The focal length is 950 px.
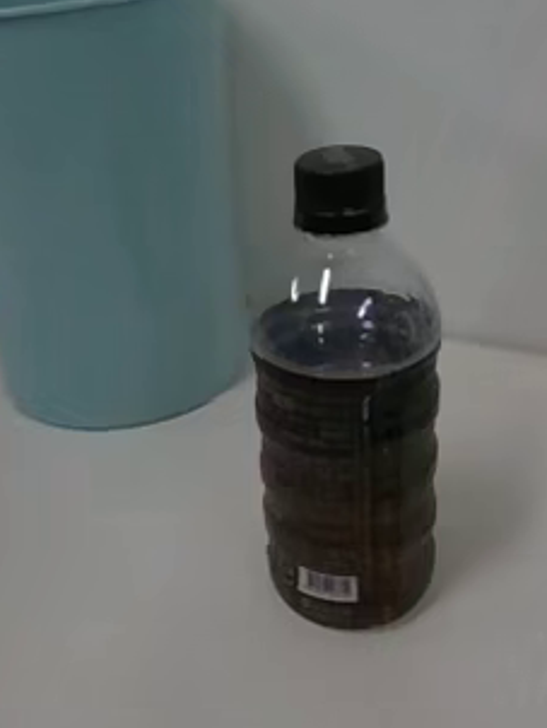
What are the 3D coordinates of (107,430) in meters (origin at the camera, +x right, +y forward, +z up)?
(-0.091, 0.513, -0.036)

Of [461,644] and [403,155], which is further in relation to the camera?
[403,155]

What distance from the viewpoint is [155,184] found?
0.457m

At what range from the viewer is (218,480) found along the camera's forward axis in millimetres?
469

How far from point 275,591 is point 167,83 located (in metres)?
0.234

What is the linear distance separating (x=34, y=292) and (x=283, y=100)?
0.185m

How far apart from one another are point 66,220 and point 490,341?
0.256 metres

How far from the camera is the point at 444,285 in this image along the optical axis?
558 millimetres

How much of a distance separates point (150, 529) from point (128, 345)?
0.103 meters

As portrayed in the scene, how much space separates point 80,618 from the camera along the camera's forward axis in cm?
38.8

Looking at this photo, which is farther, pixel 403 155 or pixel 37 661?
pixel 403 155

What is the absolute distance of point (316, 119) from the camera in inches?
21.48

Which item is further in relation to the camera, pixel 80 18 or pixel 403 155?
pixel 403 155

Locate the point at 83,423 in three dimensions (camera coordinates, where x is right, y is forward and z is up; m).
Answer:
(-0.104, 0.511, -0.032)

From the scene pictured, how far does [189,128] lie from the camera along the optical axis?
18.05 inches

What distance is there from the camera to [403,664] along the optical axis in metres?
0.357

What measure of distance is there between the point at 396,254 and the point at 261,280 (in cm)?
29.2

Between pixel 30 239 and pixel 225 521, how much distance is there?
16.7 cm

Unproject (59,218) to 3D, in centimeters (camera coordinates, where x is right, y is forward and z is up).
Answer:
(-10.3, 45.2, 7.0)

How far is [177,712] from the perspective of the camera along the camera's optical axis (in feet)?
1.123

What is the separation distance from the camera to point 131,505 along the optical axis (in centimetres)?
45.4
